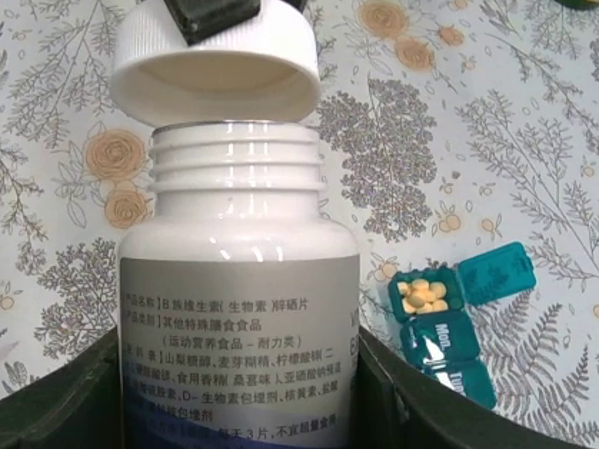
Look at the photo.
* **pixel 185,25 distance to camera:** 0.088 m
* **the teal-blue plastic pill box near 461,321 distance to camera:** 0.329 m
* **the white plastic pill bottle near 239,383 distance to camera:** 0.094 m
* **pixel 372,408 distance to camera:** 0.109 m
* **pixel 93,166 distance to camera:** 0.356 m
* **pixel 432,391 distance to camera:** 0.097 m
